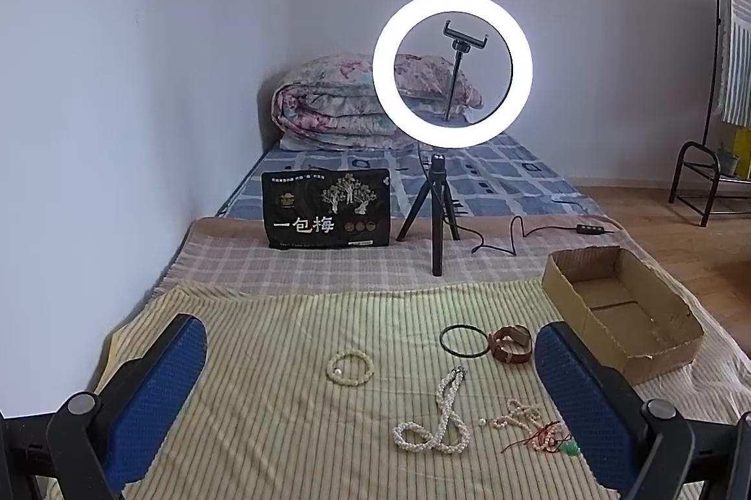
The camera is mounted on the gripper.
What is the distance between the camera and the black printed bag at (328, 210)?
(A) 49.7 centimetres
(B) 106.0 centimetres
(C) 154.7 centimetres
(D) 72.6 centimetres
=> (D)
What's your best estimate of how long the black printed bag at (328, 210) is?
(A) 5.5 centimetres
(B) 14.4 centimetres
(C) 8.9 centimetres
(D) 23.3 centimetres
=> (D)
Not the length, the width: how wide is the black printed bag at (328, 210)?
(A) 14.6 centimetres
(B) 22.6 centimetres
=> (A)
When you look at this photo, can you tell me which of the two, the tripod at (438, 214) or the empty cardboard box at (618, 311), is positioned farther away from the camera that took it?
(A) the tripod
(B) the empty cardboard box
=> (A)
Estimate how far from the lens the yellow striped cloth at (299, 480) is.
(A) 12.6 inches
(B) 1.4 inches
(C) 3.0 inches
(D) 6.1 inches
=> (A)
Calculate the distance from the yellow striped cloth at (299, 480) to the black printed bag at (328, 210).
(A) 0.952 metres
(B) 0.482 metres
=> (B)
